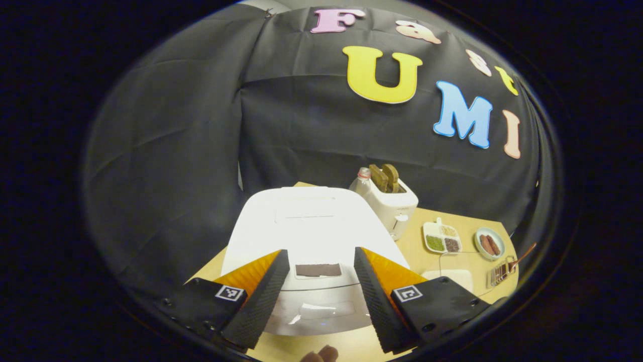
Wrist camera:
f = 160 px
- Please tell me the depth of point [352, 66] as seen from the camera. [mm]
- 399 mm
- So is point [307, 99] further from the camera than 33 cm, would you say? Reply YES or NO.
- YES
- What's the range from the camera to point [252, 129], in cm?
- 60.3 cm
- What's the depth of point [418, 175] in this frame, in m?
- 0.559 m
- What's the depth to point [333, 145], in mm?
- 576 mm
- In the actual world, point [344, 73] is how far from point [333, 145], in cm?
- 31.2 cm
